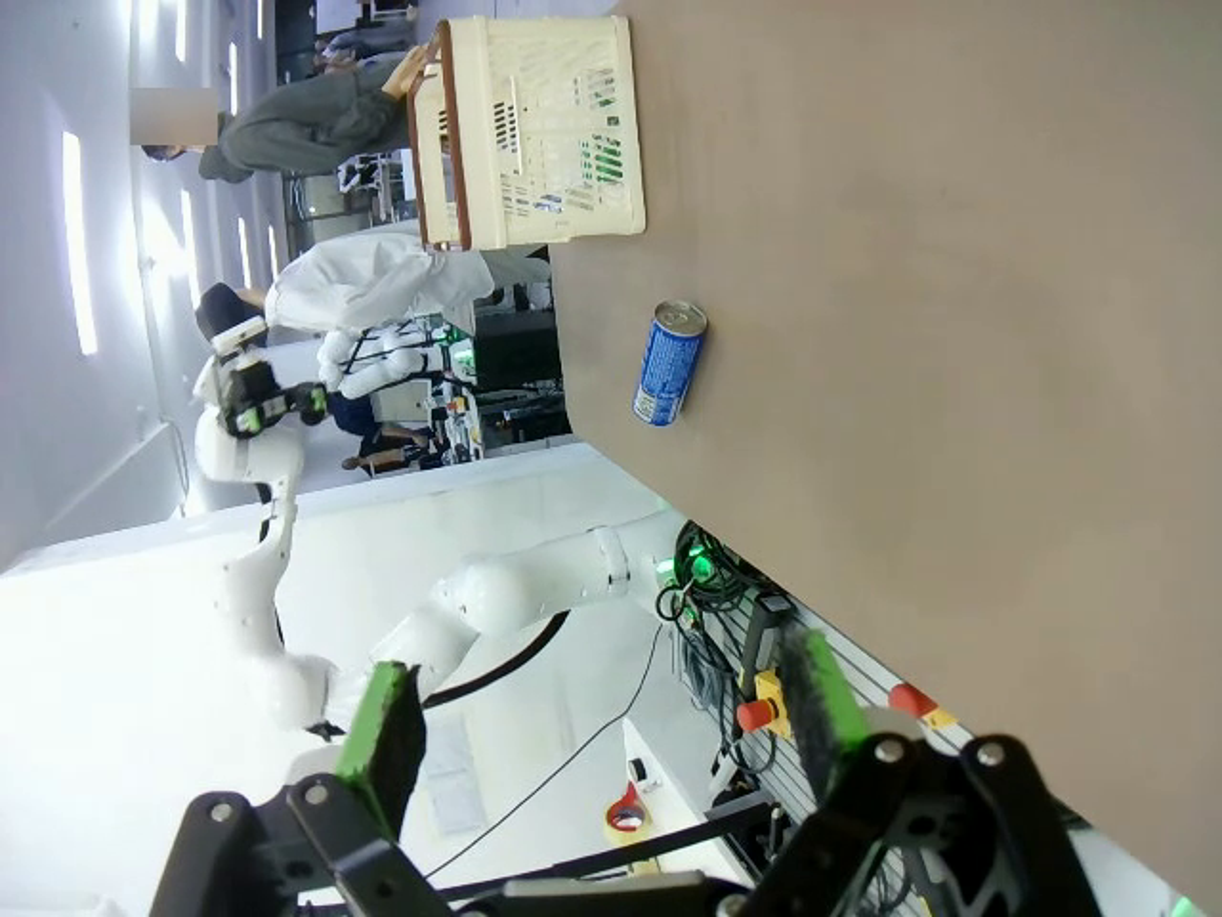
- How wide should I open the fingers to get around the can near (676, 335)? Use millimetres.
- 51 mm
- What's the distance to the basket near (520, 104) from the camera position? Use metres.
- 0.629 m
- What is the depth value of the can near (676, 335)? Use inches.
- 24.8 in
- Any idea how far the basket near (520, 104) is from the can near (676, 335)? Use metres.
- 0.292 m
